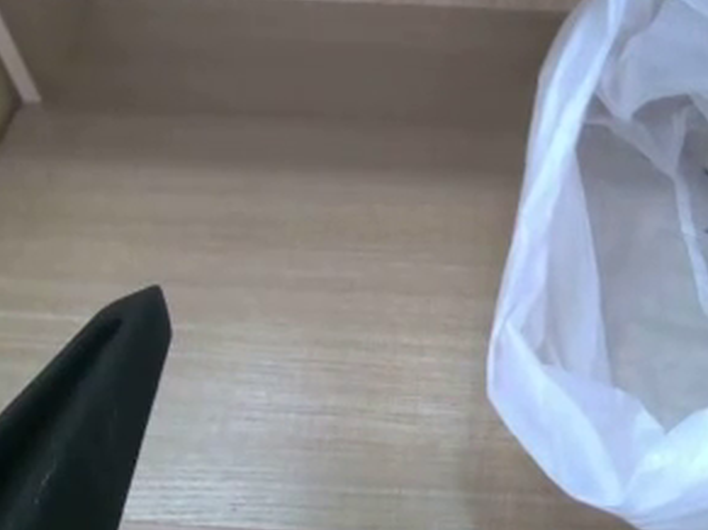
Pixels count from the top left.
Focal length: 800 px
What's the distance to the point at (470, 207) from the camera position? Roughly is fine. Reply in plain English. -> Close to 54 centimetres.
which one is more distant the point at (188, 42) or the bag seen at (692, 256)
Reply in plain English. -> That would be the point at (188, 42).
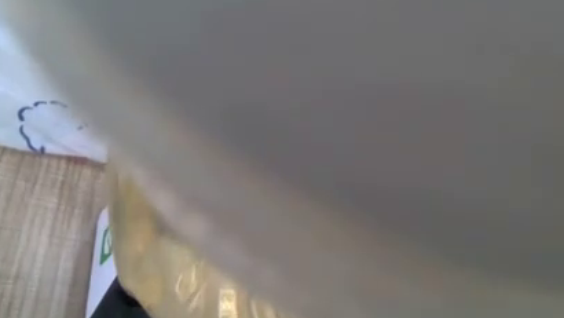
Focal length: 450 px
What's the distance to the point at (39, 252) from the camera position? Roughly is fine. Reply in plain English. -> Close to 18 centimetres.
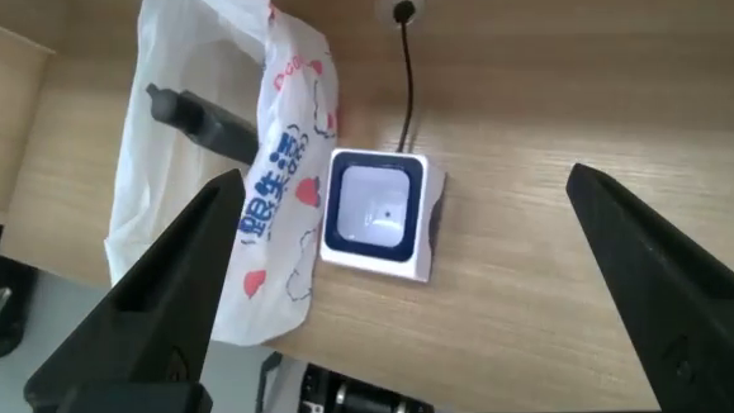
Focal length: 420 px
What's the distance to the scanner seen at (375, 214) from the camera position? Roughly is fine. Reply in plain English. -> Close to 36 centimetres.
